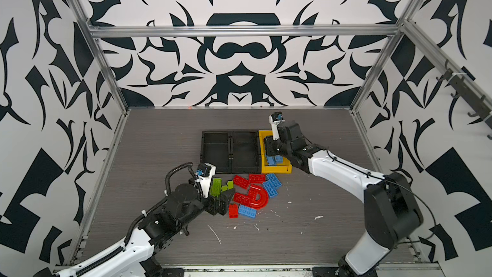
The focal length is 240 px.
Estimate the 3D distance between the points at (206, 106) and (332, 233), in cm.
81.3
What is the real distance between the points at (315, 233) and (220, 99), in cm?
74.2
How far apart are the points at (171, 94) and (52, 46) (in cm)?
53.5
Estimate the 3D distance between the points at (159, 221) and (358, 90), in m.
1.110
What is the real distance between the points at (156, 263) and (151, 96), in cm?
79.7
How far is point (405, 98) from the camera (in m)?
0.940
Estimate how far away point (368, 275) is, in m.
0.699
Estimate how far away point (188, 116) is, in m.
1.244
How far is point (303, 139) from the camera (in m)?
0.720
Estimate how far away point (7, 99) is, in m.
0.614
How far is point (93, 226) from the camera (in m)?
0.878
